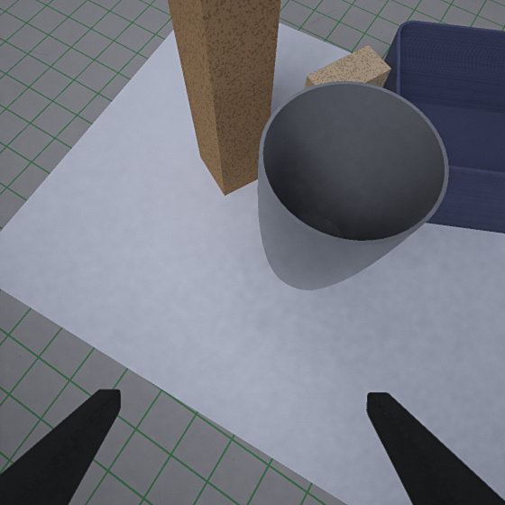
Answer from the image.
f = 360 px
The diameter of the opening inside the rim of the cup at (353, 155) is 3.3 inches.
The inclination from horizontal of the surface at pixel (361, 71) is 0°.
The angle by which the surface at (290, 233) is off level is 89°.
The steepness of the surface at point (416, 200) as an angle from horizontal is 89°.
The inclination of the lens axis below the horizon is 71°.
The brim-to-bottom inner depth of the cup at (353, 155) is 5.0 inches.
